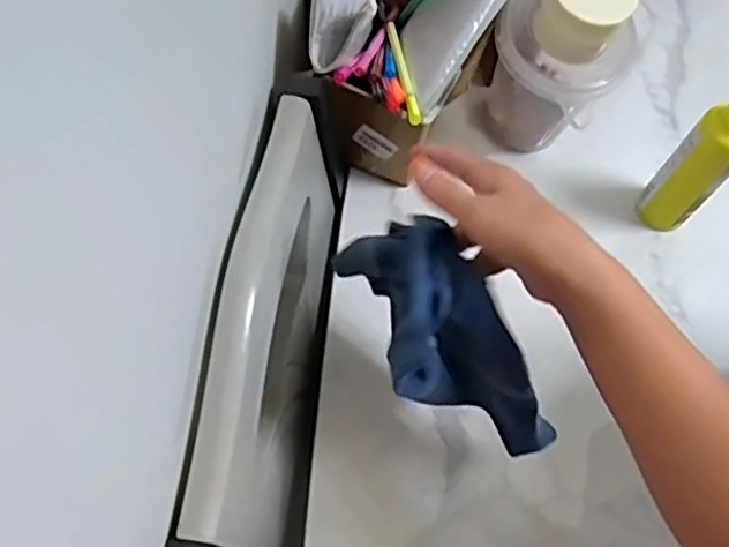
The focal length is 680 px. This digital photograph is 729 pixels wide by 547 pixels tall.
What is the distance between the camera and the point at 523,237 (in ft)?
1.25

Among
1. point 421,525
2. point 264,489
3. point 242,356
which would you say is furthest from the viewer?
point 421,525

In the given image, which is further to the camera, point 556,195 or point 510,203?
point 556,195

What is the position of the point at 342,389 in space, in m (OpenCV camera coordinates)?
(-0.019, 0.098, 0.573)

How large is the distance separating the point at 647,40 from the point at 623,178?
19.7 centimetres

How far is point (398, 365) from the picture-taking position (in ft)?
1.38

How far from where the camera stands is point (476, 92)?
0.71 meters

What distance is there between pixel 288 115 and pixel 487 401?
261 millimetres

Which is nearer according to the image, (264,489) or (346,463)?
(264,489)

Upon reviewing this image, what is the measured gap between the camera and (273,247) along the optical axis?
0.48 metres

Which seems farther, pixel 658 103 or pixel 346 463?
pixel 658 103

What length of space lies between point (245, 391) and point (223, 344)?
3.4 centimetres

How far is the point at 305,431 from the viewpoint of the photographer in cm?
57.9

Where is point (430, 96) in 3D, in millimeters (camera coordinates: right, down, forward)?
(55, -147, 561)

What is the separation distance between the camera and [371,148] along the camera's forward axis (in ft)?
2.11

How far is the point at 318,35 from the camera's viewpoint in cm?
54.2

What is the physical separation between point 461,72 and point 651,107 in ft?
1.01

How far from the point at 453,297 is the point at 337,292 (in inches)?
9.92

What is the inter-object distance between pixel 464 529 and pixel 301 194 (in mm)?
301

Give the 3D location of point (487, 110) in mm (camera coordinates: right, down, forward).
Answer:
(130, -172, 711)

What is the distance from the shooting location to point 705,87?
763 mm

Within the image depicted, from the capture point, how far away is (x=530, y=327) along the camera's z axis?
56.1 centimetres

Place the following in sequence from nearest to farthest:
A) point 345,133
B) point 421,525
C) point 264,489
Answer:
point 264,489 → point 421,525 → point 345,133
